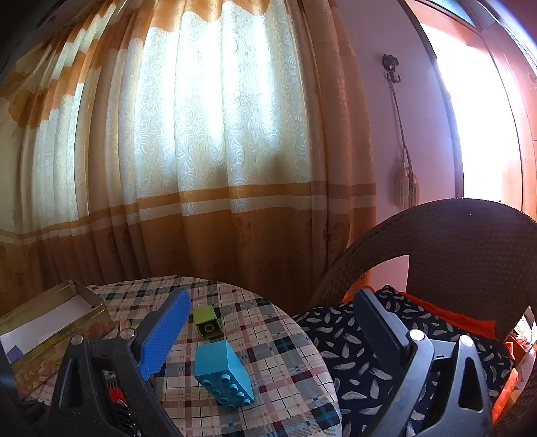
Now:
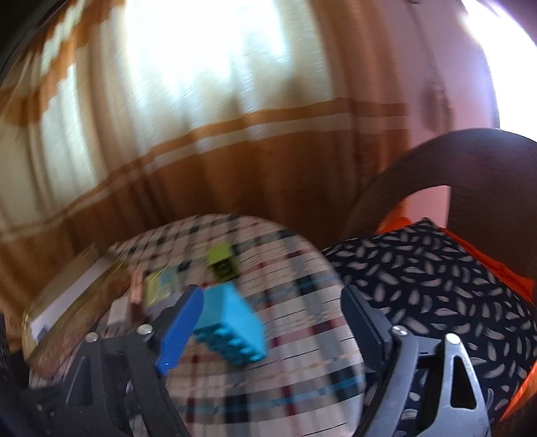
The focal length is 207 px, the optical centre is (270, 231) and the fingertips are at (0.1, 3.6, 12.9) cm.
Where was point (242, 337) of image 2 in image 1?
[237, 383]
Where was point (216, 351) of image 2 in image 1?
[214, 395]
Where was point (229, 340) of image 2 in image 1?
[229, 385]
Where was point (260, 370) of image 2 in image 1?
[252, 411]
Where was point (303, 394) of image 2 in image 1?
[292, 426]
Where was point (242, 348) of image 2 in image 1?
[238, 392]
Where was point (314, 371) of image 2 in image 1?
[299, 409]
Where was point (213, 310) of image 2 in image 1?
[210, 359]
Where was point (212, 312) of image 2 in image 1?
[208, 360]
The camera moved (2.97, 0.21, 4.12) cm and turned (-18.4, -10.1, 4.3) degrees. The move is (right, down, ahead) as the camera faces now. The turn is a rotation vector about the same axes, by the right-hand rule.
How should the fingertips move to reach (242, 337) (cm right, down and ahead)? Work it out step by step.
Match in image 1: (237, 383)
Lens distortion: large, but it has little effect on this depth
Corrected for the turn = (237, 383) rotated by (18.4, 10.1, -4.3) degrees = (284, 297)
Shift in x = 284 − 242 = 42 px
Pixels from centre = 284 − 270 = 14 px
Depth = (focal length × move right − pixels from centre × move ahead) ÷ shift = (207 × 2.97 − 14 × 4.12) ÷ 42 = (614.79 − 57.68) ÷ 42 = 557.11 ÷ 42 = 13.3 cm
Right of the camera ≈ -2.0 cm
Down from the camera ≈ 7.6 cm
Offset = (right, down, depth) − fingertips = (-2.0, 7.6, 13.3) − (0.1, 3.6, 12.9) = (-2.1, 4.0, 0.4) cm
Between the fingers? no
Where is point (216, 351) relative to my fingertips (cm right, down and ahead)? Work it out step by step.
Match in image 1: (214, 395)
Lens distortion: too large to triangulate
Estimated depth ≈ 13.5 cm
Right of the camera ≈ -4.1 cm
Down from the camera ≈ 9.1 cm
Offset = (right, down, depth) − fingertips = (-4.1, 9.1, 13.5) − (0.1, 3.6, 12.9) = (-4.2, 5.5, 0.6) cm
Between the fingers? no
